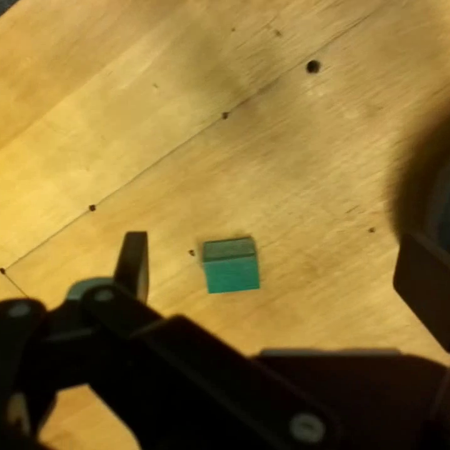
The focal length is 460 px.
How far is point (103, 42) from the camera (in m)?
0.330
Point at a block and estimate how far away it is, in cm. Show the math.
Location: (230, 265)
Edges: (203, 268), (257, 262)
Span in the image = sqrt((257 - 203)^2 + (268 - 262)^2) = 54 px
Real span ≈ 4.3 cm
Distance = focal length * real span / span in the image = 460 * 4.3 / 54 = 36.6 cm
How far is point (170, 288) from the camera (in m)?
0.395
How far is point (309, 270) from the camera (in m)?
0.380
